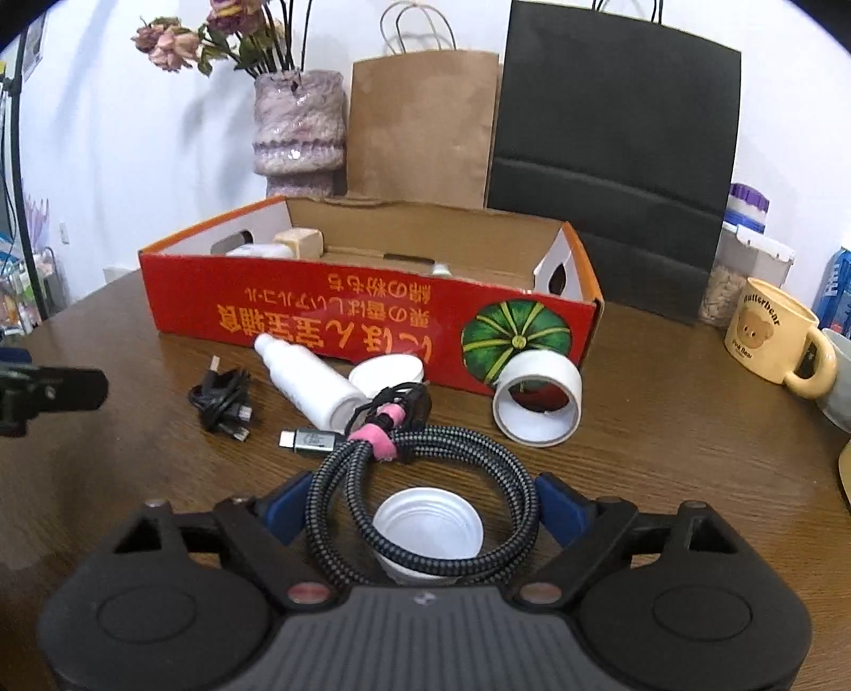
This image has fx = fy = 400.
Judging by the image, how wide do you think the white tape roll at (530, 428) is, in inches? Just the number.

1.7

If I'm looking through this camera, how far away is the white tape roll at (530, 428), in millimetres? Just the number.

203

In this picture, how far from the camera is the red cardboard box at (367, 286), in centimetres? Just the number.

20.8

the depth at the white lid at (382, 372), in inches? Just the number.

8.4

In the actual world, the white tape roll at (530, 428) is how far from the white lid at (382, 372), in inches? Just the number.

3.3

